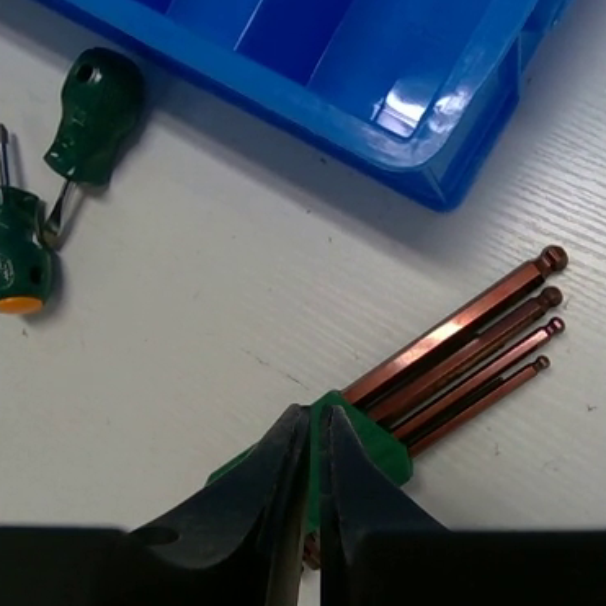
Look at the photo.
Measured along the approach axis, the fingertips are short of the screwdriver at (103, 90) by 19 cm.
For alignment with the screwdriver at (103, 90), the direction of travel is left.
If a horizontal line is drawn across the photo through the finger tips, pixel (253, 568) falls below it.
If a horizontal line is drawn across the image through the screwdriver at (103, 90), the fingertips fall below it.
